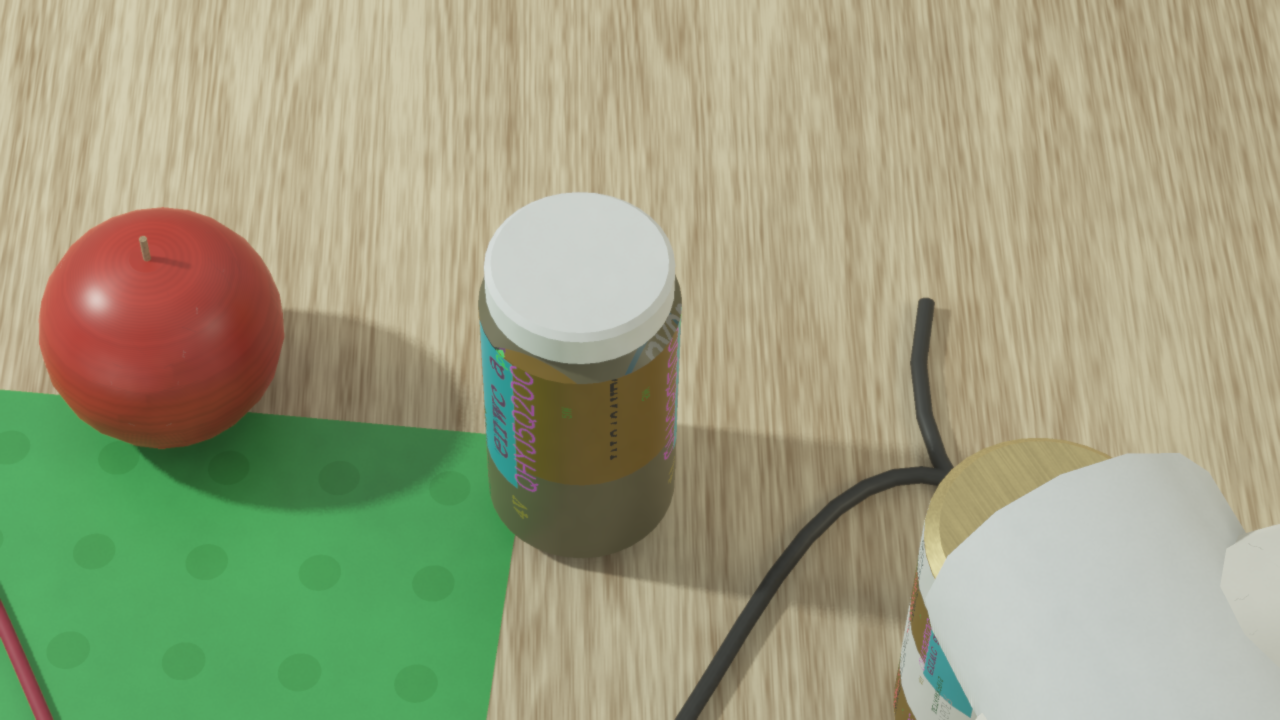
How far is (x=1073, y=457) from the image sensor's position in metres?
0.800

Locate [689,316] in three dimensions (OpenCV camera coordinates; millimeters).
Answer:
(18, -16, 968)

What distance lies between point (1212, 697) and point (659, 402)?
35.2 cm

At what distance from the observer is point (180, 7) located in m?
1.055

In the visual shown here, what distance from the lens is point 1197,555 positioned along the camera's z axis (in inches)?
21.09

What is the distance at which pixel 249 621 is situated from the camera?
89.0 centimetres

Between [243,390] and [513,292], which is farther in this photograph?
[243,390]

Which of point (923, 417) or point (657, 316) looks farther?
point (923, 417)

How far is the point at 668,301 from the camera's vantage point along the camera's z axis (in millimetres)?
820

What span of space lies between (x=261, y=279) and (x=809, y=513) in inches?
7.99

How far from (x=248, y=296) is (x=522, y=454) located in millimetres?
111

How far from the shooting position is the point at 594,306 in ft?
2.660

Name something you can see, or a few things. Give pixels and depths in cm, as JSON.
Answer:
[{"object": "jar", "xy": [580, 373], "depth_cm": 81.8}]

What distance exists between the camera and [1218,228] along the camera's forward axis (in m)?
0.995

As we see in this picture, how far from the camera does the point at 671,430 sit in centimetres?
87.4

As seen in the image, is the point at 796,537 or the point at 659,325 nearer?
the point at 659,325

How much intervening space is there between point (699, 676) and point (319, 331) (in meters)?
0.195

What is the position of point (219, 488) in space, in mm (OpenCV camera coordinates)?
(-145, 44, 921)
